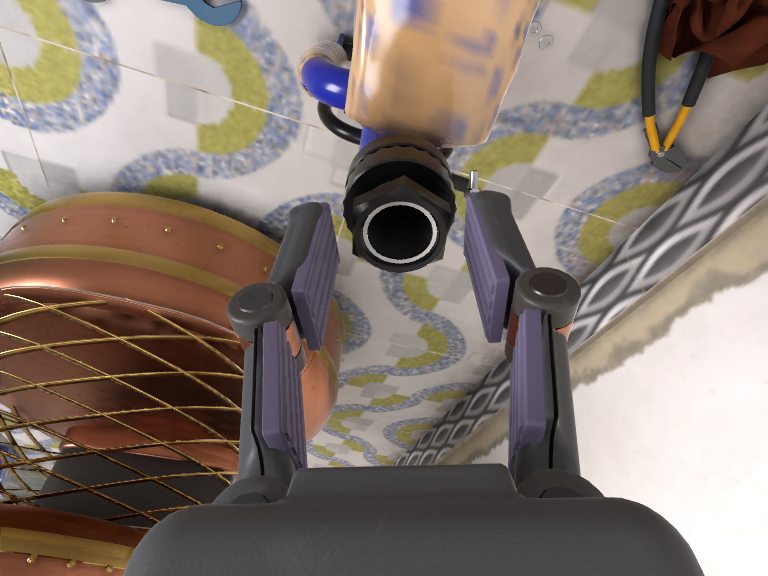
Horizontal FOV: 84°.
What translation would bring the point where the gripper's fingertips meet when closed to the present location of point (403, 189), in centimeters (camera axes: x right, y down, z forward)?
(0.1, -1.9, -0.4)

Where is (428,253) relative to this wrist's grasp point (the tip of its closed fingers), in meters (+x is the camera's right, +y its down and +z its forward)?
(0.011, 0.000, 0.013)

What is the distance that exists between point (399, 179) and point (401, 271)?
3.3cm

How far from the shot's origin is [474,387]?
951 mm

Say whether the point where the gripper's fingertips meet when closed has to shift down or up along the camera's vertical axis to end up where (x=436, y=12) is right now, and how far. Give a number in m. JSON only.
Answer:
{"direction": "up", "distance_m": 0.077}

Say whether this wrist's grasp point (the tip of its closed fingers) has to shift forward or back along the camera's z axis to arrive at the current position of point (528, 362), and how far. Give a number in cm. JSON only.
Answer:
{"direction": "back", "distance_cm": 5.1}

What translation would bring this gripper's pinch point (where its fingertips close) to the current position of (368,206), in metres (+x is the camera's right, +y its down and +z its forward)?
(-0.010, -0.014, -0.001)

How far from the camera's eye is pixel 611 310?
605mm

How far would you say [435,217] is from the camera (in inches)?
5.40

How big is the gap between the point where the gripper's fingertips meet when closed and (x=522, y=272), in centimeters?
4.2

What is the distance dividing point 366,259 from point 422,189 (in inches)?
1.22

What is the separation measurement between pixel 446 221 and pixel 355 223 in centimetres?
3.0

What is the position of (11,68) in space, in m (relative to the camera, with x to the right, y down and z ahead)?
(-0.409, -0.241, 0.465)

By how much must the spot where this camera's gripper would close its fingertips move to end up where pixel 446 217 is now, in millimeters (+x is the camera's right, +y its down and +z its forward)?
(15, -11, 2)

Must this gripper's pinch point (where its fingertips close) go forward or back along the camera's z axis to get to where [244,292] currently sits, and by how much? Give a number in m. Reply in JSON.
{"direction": "back", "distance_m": 0.030}

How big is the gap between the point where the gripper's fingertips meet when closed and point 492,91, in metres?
0.071

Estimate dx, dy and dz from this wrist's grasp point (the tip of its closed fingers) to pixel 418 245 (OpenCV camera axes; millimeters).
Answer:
(7, -4, 18)

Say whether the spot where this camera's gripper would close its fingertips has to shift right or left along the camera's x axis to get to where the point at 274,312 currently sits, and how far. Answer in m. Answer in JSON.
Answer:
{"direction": "left", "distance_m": 0.031}

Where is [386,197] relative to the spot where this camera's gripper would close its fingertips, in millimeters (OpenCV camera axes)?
(-4, -17, -3)

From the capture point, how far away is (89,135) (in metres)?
0.522
